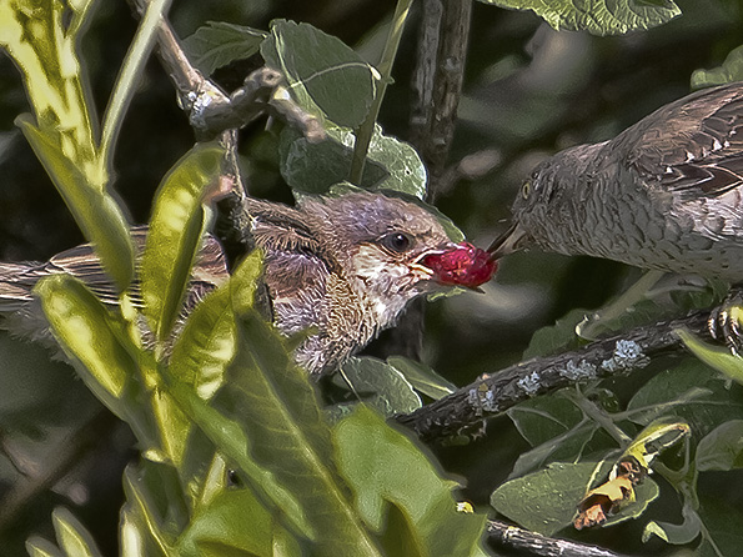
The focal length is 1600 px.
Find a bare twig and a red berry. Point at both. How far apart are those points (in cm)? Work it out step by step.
Bare twig: pixel (221, 115), depth ≈ 30.3 cm
Red berry: pixel (461, 265), depth ≈ 41.3 cm
Difference across the image ≈ 5.2 cm
Depth difference = 41.3 − 30.3 = 11.0 cm
Straight-line distance = √(difference across the image² + depth difference²) = √(5.2² + 11.0²) = 12.2 cm
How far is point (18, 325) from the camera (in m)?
0.40
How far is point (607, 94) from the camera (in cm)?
41.4
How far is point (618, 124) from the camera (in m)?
0.43
